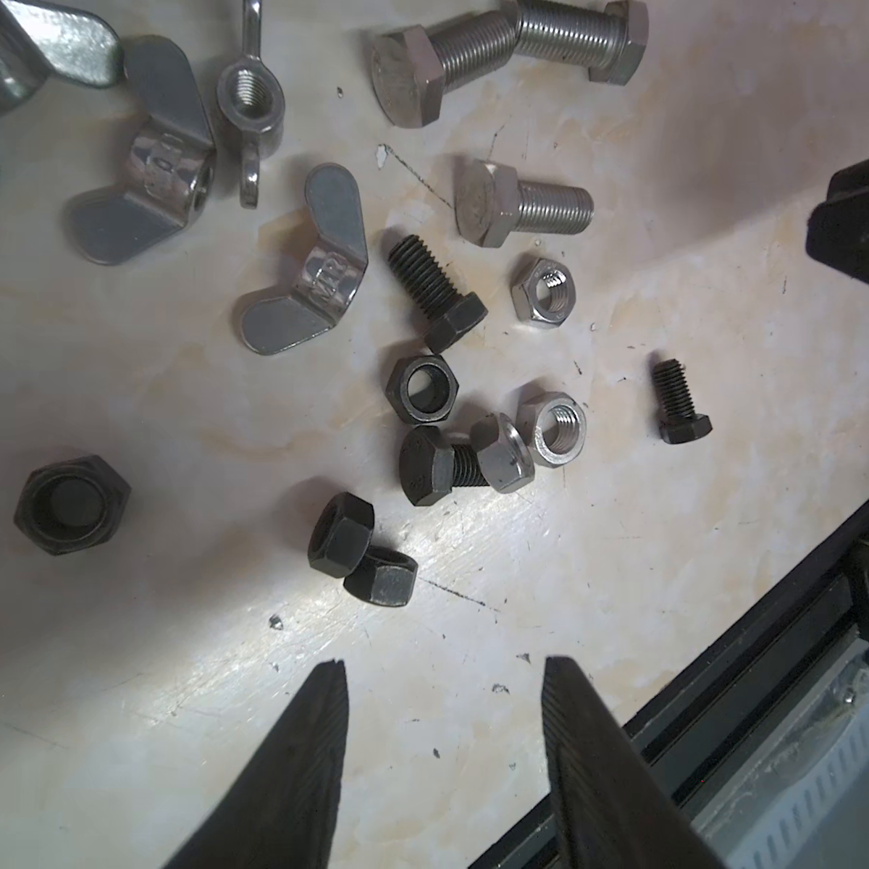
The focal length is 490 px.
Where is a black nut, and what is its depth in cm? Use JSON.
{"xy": [73, 499], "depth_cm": 12.1}
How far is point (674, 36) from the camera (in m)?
0.206
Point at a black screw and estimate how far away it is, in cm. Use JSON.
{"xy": [455, 312], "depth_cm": 14.6}
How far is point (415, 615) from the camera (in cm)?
16.8
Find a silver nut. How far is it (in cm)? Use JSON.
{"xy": [502, 454], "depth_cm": 15.3}
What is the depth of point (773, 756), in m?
0.242
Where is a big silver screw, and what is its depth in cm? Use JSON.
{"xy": [599, 40], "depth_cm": 17.1}
